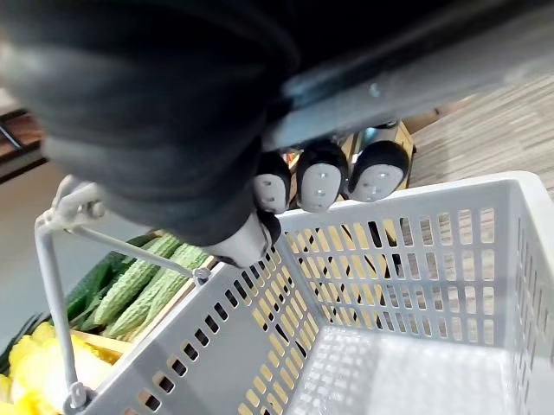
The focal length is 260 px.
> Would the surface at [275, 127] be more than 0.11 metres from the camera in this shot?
no
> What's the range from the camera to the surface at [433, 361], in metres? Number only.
0.281
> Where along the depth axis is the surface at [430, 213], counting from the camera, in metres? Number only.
0.240
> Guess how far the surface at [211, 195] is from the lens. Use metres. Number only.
0.064
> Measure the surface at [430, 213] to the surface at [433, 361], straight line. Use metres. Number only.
0.169
